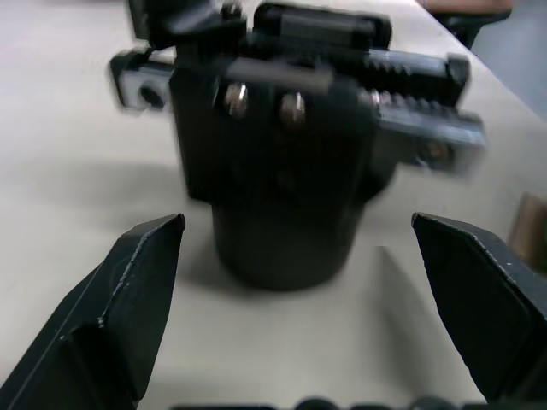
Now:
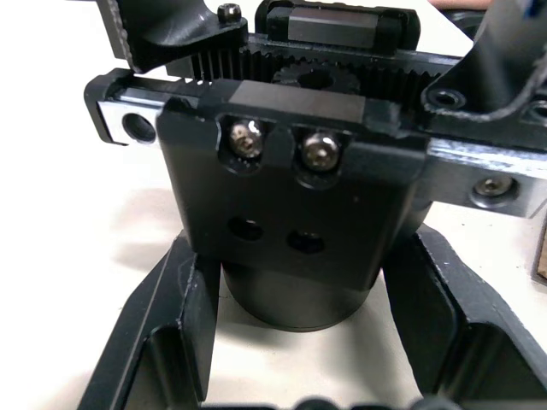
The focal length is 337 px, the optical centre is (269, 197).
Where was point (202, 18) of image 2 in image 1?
[208, 12]
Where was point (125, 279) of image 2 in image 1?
hidden
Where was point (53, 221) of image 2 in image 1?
[66, 192]
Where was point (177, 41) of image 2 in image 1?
[184, 28]
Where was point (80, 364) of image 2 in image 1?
hidden
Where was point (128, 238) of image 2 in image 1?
[134, 208]
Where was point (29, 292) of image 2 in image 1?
[46, 250]
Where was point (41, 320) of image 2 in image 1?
[57, 273]
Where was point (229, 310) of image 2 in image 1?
[223, 270]
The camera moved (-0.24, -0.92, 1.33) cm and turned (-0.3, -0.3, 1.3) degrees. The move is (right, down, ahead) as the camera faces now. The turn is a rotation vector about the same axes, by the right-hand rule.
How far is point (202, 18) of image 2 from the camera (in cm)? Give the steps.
Same point in image 1: (208, 12)
Lens distortion: small
Corrected for the turn = (208, 12) rotated by (0.3, 0.3, -1.3) degrees = (205, 11)
Parallax in y = 11 − 18 = -7 px, too small to triangulate
Estimated depth ≈ 6.6 cm
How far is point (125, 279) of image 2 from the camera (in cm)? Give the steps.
Same point in image 1: hidden, so can't triangulate
Estimated depth ≈ 10.1 cm
